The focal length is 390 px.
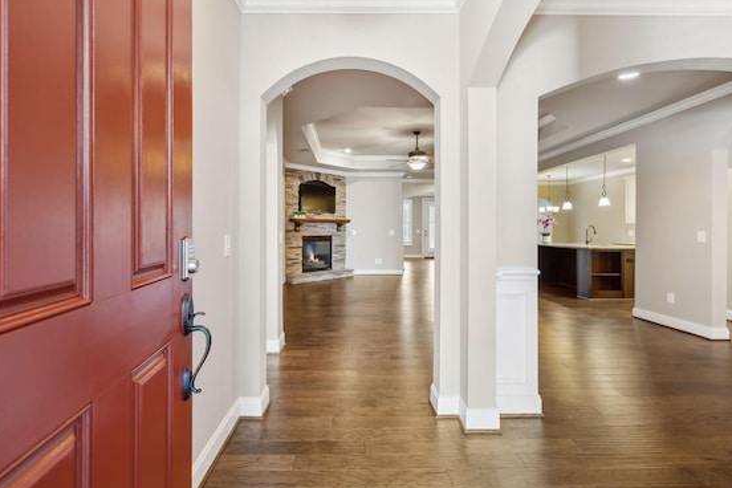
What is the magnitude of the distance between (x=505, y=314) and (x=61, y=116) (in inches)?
101

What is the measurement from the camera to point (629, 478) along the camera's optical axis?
2003 mm

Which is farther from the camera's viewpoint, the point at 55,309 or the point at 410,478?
the point at 410,478

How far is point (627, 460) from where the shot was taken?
2.15m

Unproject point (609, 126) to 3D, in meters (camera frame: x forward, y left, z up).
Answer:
(5.38, -3.31, 1.60)

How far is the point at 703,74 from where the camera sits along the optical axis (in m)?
3.72

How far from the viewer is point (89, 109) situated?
2.08 ft

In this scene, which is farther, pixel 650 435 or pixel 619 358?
pixel 619 358

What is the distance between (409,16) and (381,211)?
754cm

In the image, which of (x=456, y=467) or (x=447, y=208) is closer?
(x=456, y=467)

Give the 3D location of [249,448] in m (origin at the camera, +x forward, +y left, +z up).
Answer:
(2.17, 0.64, -1.13)

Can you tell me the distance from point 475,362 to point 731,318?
4985 mm

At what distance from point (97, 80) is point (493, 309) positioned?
2.22 metres

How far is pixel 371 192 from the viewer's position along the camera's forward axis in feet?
32.8

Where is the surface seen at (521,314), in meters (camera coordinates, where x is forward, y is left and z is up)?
(2.64, -1.03, -0.47)

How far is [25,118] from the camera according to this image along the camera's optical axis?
1.66 feet

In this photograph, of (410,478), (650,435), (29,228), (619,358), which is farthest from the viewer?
(619,358)

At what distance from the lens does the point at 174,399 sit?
1.00m

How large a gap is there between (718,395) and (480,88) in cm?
285

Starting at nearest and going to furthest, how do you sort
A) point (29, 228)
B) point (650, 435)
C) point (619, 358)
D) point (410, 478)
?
1. point (29, 228)
2. point (410, 478)
3. point (650, 435)
4. point (619, 358)

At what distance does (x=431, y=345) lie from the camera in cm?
398

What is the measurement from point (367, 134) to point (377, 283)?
127 inches

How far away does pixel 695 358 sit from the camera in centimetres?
380
